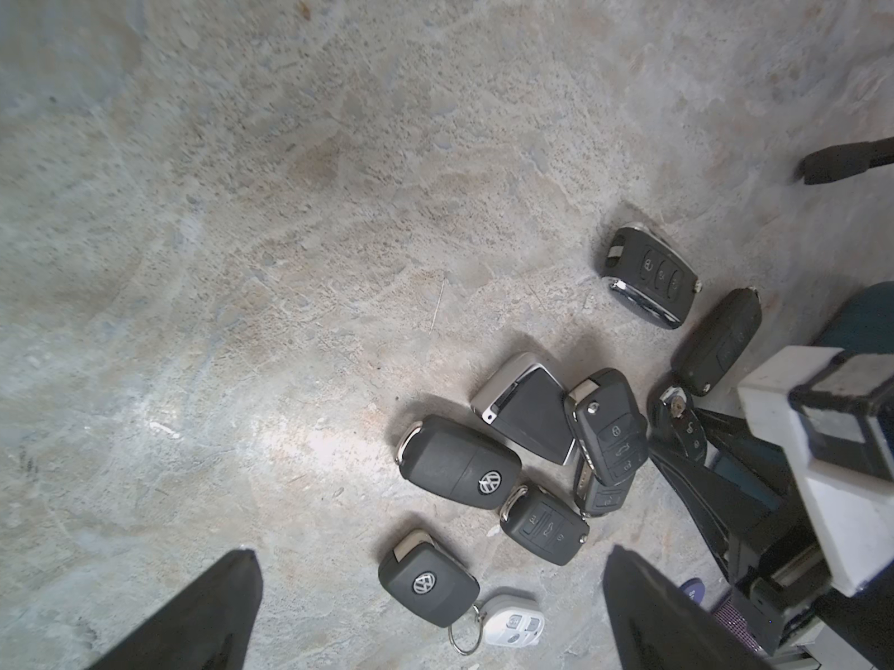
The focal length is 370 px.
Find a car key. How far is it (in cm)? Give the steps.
Location: (450, 459)
Endpoints: (441, 496), (472, 429)
Size in the image = √((472 − 441)² + (496 − 429)²) = 74 px
Real size ≈ 3.3 cm
Distance = focal length × real size / size in the image = 370 × 3.3 / 74 = 16.5 cm
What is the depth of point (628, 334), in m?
0.215
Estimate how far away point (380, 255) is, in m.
0.149
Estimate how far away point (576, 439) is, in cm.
19.9
